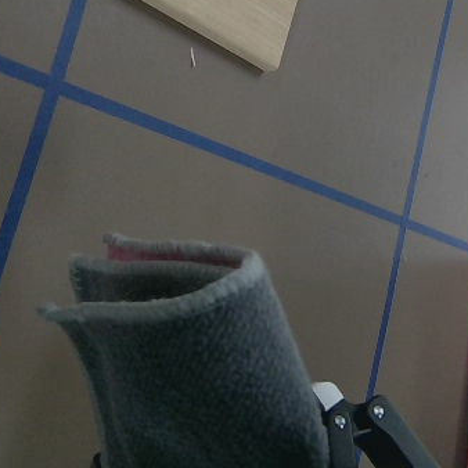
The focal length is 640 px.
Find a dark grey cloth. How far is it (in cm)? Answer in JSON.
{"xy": [179, 331], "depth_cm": 17.8}
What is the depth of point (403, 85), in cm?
66.1
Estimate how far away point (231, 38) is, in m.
0.496
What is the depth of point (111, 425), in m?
0.204
